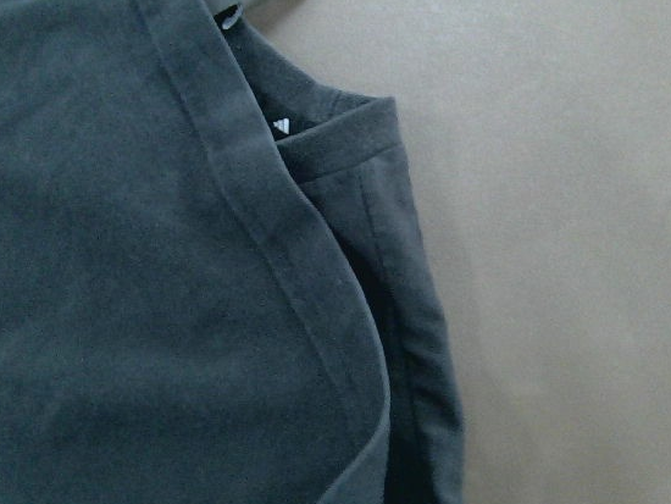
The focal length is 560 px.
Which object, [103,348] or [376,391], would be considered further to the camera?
[103,348]

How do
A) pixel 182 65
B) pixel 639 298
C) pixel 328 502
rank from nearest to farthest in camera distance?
pixel 328 502 → pixel 639 298 → pixel 182 65

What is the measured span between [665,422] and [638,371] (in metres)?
0.01

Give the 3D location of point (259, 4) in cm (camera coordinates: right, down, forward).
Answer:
(-2.7, -8.8, 20.0)

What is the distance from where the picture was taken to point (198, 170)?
17.9 centimetres

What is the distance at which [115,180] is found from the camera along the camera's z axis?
7.12 inches

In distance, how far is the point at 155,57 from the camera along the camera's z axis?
19.0cm

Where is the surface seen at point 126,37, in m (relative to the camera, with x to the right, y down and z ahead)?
(-0.072, -0.074, 0.192)

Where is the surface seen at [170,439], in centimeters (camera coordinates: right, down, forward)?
(-4.8, 5.4, 16.3)

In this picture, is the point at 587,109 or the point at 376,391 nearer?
the point at 376,391

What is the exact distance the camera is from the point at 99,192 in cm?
18.1

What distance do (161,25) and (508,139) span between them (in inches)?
4.79

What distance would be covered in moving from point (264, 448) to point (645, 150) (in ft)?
0.46

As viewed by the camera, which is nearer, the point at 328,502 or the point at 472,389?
the point at 328,502

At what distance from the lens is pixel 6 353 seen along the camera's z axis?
0.585 feet

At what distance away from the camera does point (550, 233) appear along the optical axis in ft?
0.55

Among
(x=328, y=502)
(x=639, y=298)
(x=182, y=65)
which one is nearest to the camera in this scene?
(x=328, y=502)

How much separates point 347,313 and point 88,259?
86mm

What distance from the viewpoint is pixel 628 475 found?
0.15 metres

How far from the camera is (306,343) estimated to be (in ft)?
0.53

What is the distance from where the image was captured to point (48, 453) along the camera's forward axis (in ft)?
0.56

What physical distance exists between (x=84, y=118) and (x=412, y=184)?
111 mm

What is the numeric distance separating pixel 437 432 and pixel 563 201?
0.08 meters
